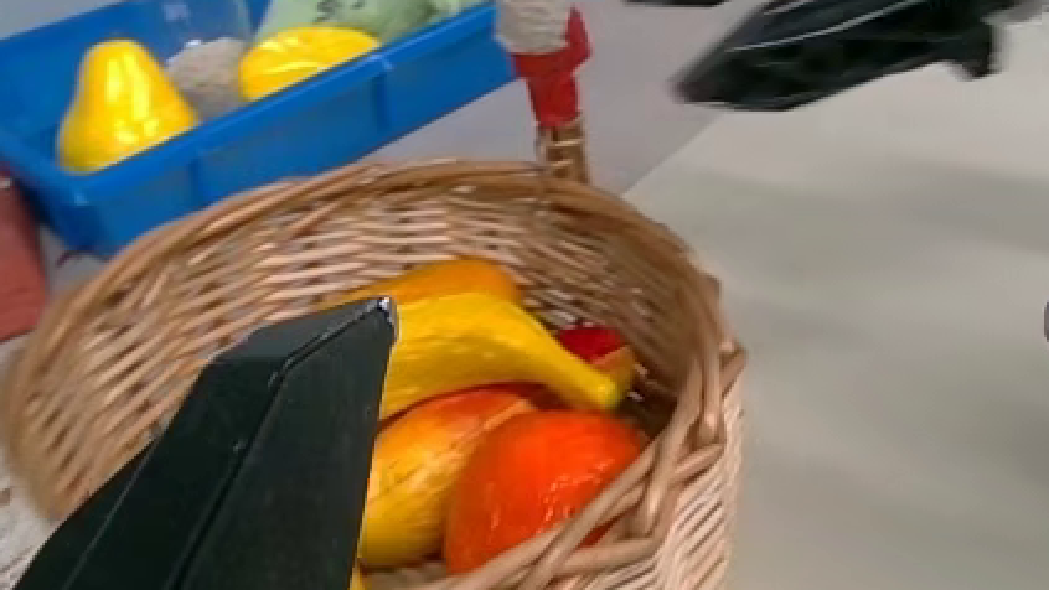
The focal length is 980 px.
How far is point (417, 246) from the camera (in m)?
0.34
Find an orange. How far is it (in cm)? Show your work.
Location: (536, 467)
Edge pixels: (448, 517), (626, 424)
Apparent span = √((626 − 448)² + (517 − 424)²) = 201 px
True span ≈ 5.7 cm
Distance = focal length × true span ÷ apparent span = 980 × 5.7 ÷ 201 = 27.8 cm
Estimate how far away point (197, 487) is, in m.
0.07
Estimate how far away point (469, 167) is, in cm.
33.0
